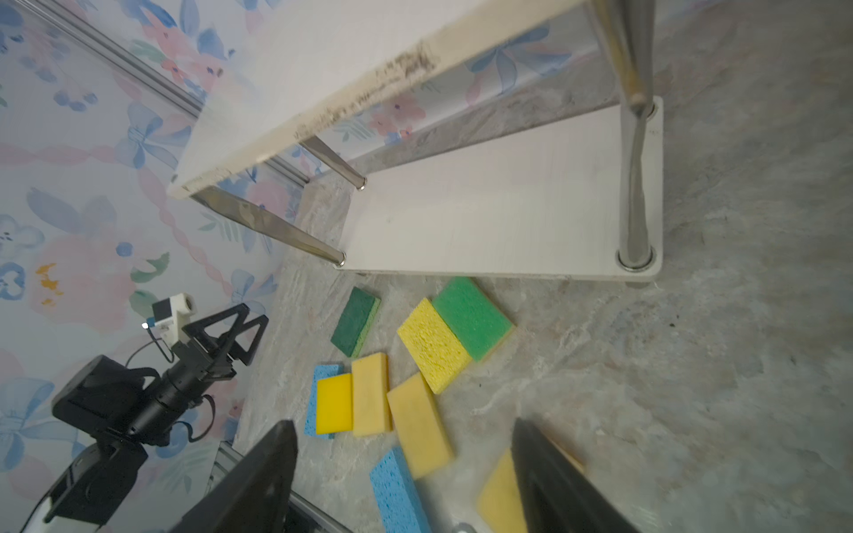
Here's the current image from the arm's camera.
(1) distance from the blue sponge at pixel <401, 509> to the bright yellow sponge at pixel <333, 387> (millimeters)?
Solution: Around 213 mm
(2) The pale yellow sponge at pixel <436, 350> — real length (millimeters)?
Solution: Around 121 mm
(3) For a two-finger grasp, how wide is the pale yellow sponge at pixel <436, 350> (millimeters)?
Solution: Around 75 mm
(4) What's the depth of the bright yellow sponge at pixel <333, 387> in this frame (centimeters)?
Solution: Around 53.8 cm
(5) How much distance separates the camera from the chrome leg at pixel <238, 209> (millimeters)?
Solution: Around 440 mm
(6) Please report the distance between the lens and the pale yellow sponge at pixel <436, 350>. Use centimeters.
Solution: Around 45.6 cm
